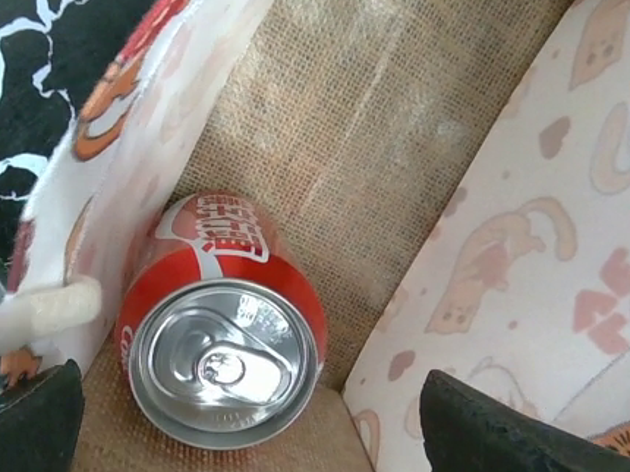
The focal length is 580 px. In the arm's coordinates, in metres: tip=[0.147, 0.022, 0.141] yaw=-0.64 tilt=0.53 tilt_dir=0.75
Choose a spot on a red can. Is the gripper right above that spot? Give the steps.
Red can: at (221, 336)
Going straight down, the gripper lands at: (243, 359)
Error right in the image ≈ -0.006 m
Error up in the image ≈ 0.007 m
Image right, in the arm's axes = (cos(yaw), sin(yaw)) = (cos(-0.64), sin(-0.64)) = (0.802, -0.597)
Image up, in the arm's axes = (-sin(yaw), cos(yaw)) = (0.597, 0.802)
Move = error right · image right + error up · image up = -0.006 · (0.802, -0.597) + 0.007 · (0.597, 0.802) = (-0.001, 0.009) m
Target = tip + move = (0.147, 0.022) + (-0.001, 0.009) = (0.146, 0.031) m
Distance to move = √((-0.001)² + 0.009²) = 0.009 m
Lined up (within 0.02 m)? 0.009 < 0.02, so yes
